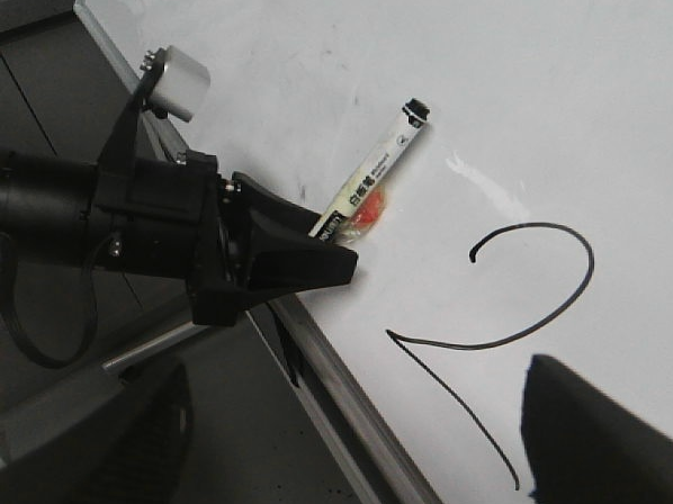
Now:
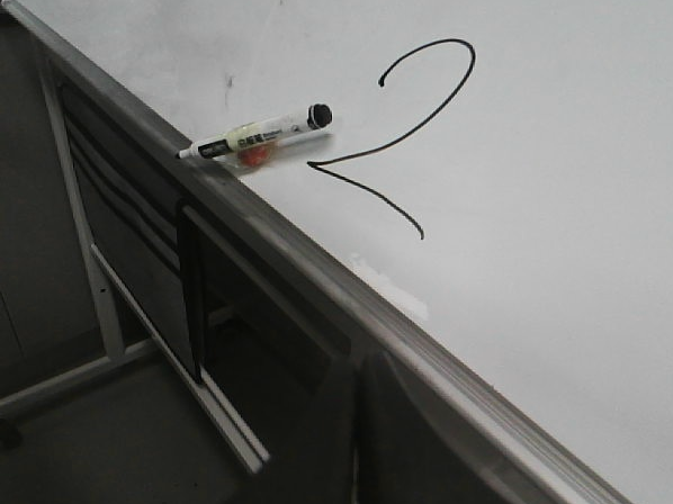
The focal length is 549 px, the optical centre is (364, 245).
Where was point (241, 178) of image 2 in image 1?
[318, 322]
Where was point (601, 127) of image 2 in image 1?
out of view
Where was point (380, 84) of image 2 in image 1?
[471, 259]
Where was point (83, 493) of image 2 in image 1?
[201, 436]
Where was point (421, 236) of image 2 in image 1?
[516, 487]
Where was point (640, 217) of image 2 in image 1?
out of view
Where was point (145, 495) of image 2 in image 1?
[254, 442]
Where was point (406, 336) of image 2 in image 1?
out of view
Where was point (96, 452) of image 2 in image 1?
[209, 398]
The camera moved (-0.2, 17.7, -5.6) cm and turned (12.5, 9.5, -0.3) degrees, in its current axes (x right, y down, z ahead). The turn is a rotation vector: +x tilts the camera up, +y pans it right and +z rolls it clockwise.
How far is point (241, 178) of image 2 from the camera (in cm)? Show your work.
In image 1: (318, 322)
Lens distortion: small
Corrected for the turn = (318, 322) rotated by (-12.5, -9.5, 0.3) degrees = (218, 454)
Parallax in y = 454 - 178 = 276 px
Pixels from centre = 454 - 245 = 209 px
Depth = (focal length * move down - pixels from centre * move ahead) / parallax = (549 * 17.7 - 209 * (-5.6)) / 276 = (9717.3 - (-1170.4)) / 276 = 10887.7 / 276 = 39.4 cm
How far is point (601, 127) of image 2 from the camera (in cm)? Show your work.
In image 1: out of view, so can't triangulate
Depth ~ 26.8 cm
